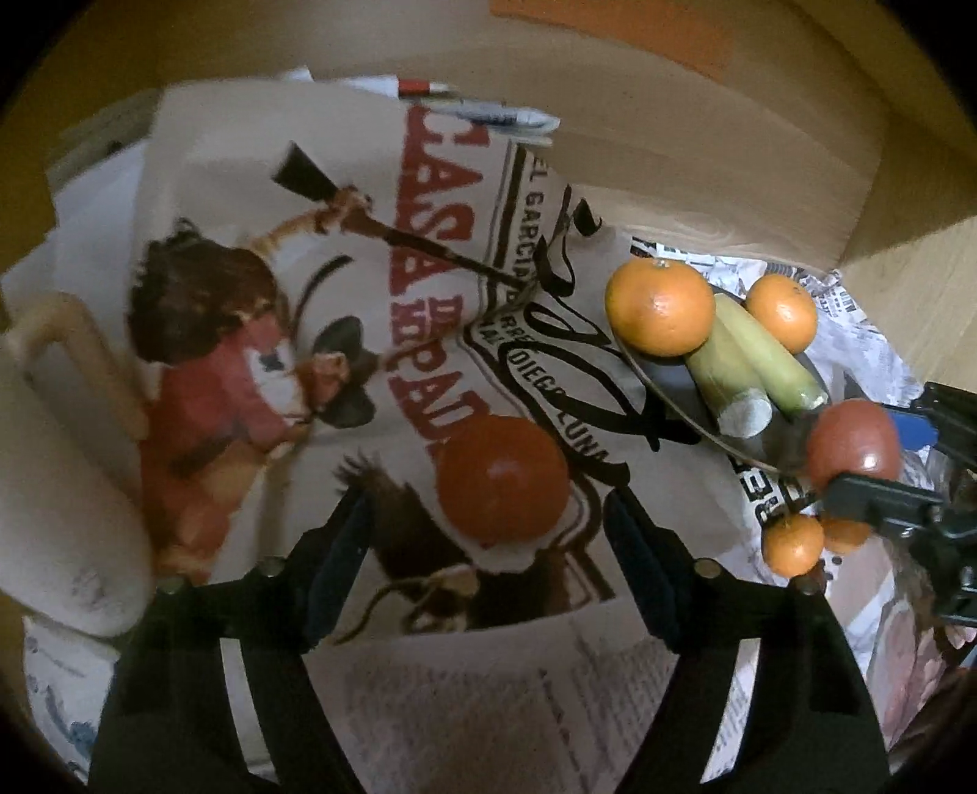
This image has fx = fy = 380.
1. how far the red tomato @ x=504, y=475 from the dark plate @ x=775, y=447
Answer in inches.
6.7 in
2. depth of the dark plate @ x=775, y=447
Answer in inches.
6.7 in
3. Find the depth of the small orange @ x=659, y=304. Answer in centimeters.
16.5 cm
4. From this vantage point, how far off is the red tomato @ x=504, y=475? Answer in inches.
4.7 in
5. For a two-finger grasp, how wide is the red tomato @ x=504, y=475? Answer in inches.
1.9 in
